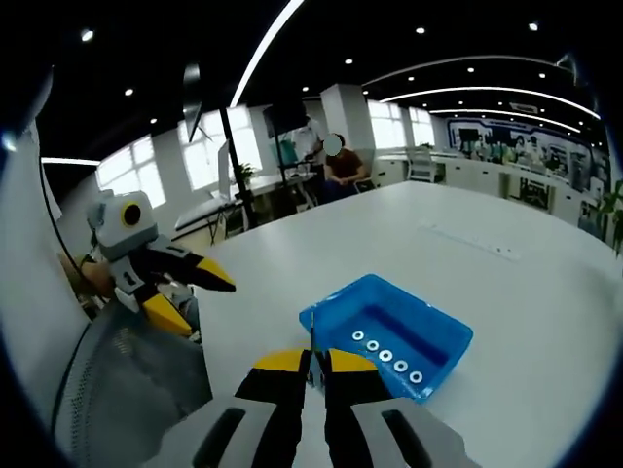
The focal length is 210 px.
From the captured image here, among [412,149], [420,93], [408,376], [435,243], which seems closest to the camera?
[408,376]

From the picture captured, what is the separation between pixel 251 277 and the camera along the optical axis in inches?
16.97

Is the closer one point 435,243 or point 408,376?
point 408,376

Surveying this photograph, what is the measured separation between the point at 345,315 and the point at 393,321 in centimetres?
6.8

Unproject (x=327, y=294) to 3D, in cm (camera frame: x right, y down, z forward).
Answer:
(2.2, 7.7, 33.7)

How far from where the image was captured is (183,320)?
0.129m

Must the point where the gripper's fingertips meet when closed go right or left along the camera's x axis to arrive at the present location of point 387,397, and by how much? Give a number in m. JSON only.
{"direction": "right", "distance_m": 0.022}

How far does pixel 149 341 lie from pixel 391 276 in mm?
399

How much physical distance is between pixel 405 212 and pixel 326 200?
5.360 feet

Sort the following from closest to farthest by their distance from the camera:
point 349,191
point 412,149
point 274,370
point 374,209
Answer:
point 274,370 < point 374,209 < point 349,191 < point 412,149

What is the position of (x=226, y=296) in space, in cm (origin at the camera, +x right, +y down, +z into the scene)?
(-17.6, 9.6, 37.9)

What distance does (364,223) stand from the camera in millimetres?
588

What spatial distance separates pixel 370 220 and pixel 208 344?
52.9 cm

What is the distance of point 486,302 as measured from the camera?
0.229 meters

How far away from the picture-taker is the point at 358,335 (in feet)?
0.805

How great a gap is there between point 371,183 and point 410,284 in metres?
2.064

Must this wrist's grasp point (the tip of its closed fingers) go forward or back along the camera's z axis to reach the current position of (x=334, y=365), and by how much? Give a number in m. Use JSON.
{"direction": "back", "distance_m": 0.042}

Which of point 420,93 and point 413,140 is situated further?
point 413,140

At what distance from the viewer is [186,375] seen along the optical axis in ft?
0.658

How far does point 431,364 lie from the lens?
0.180 meters

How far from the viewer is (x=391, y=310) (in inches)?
9.89

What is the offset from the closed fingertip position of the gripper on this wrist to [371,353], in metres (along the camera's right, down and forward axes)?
(0.064, 0.063, 0.092)

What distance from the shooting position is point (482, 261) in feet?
1.033

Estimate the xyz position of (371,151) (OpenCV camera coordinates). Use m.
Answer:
(0.642, -1.096, 2.071)

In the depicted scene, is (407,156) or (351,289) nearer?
(351,289)

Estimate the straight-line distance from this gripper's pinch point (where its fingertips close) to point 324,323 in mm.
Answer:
134

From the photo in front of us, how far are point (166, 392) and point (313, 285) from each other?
0.301 metres
